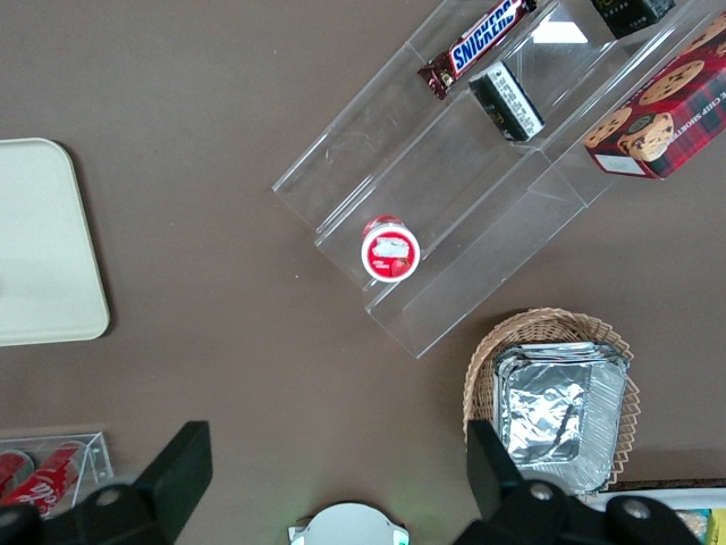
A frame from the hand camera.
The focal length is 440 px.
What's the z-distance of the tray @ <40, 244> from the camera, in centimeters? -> 56.7 cm.
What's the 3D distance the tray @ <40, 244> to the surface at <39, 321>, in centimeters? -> 11.0 cm.
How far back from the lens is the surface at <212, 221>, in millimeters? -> 567 mm.
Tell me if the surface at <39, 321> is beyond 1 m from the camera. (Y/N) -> N.
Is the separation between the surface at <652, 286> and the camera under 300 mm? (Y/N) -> N.
